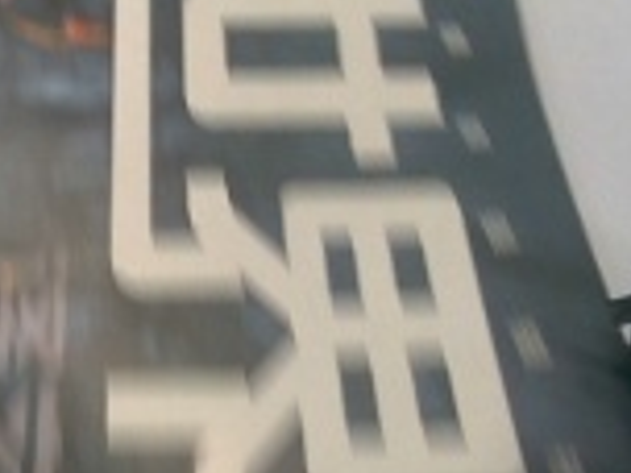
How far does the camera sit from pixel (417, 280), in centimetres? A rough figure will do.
10

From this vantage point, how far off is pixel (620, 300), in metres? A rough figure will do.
0.10

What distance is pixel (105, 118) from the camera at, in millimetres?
113

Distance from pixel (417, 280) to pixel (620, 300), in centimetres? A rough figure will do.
2

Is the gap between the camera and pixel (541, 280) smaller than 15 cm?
Yes.

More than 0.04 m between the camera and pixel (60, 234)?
Yes.

